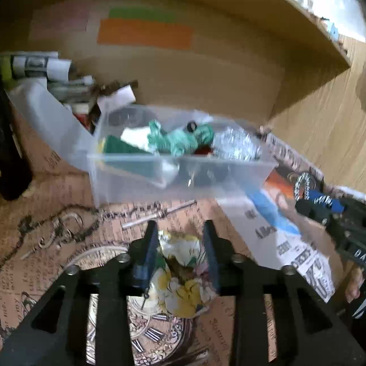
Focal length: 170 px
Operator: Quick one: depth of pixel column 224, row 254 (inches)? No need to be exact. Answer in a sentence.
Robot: In camera coordinates, pixel column 224, row 254 has a depth of 3 in.
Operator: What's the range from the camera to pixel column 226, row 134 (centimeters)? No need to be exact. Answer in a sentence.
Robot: Along the camera's viewing axis, pixel column 226, row 134 is 23 cm out.
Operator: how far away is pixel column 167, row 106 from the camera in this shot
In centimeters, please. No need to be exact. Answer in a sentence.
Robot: Pixel column 167, row 106 is at a depth of 40 cm.
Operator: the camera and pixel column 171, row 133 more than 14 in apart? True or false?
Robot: False.
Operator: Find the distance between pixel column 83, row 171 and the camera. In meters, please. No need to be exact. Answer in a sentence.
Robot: Pixel column 83, row 171 sits 0.22 m from the camera.
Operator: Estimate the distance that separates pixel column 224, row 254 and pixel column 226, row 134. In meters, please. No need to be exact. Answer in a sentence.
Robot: Measured in 3D, the distance from pixel column 224, row 254 to pixel column 226, row 134 is 0.19 m.
